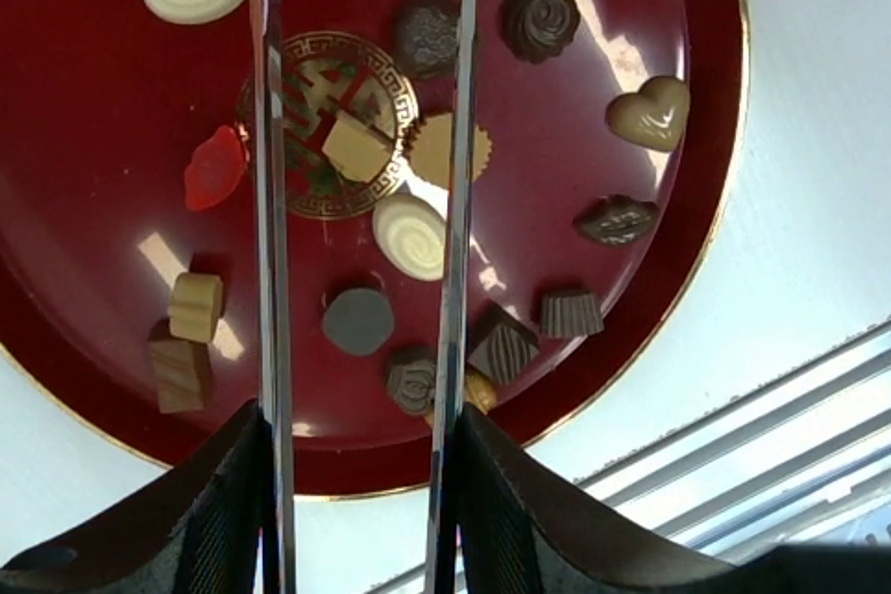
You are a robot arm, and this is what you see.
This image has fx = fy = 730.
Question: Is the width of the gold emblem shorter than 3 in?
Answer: Yes

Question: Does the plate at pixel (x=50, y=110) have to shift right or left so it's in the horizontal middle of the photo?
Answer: Right

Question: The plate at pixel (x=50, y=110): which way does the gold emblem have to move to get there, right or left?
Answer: Left

